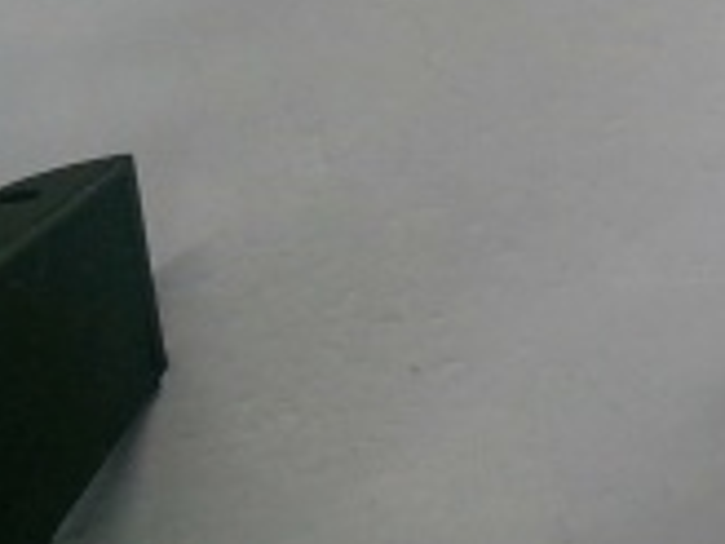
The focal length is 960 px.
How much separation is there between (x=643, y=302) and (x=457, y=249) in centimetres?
2.0

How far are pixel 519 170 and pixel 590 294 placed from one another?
0.64 inches

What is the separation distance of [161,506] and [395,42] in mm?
56

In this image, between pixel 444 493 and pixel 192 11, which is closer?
pixel 444 493

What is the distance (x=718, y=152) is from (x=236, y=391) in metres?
0.058

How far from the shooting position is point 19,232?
0.254 ft

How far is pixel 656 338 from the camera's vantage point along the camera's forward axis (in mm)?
96

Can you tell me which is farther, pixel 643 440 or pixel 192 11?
pixel 192 11

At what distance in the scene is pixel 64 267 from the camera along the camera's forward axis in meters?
0.080

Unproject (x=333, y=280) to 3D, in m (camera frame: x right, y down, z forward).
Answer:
(-0.003, 0.001, 0.103)

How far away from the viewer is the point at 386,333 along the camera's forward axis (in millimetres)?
100

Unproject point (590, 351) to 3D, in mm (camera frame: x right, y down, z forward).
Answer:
(23, 8, 96)

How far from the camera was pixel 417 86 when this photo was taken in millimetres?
110

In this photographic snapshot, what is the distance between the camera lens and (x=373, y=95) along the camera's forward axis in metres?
0.111

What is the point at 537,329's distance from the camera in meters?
0.098

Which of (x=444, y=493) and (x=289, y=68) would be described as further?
(x=289, y=68)

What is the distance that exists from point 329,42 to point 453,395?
45 mm

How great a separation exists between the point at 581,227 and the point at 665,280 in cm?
1.1

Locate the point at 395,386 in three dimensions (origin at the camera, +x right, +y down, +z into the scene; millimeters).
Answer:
(4, 11, 98)

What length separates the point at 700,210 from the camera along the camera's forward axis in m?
0.100

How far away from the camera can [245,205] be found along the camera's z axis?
10.8 cm
